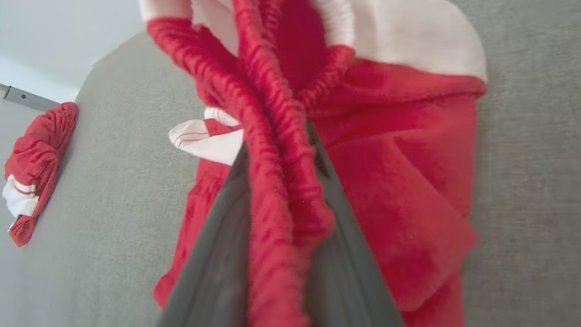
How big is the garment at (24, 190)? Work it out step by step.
Physical size ≈ 21.2 cm
Opposite edges: (10, 235), (52, 109)
Apparent size = √((52 − 10)² + (235 − 109)²) = 133 px
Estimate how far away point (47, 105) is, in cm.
110.2
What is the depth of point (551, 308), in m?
0.123
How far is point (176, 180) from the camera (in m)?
0.290
